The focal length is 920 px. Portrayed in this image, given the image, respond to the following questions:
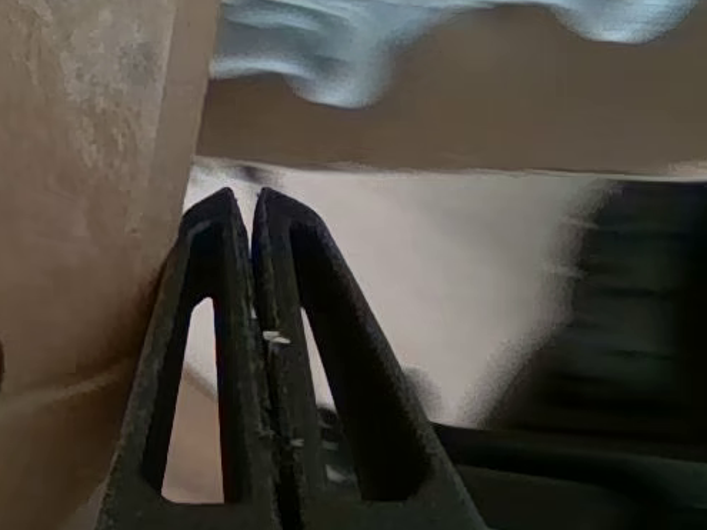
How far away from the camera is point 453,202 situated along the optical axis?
567 millimetres

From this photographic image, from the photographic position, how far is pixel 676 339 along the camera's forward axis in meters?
0.392

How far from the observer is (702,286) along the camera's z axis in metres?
0.403

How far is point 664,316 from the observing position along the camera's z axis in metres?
0.398

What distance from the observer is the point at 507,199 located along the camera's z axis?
1.790 ft
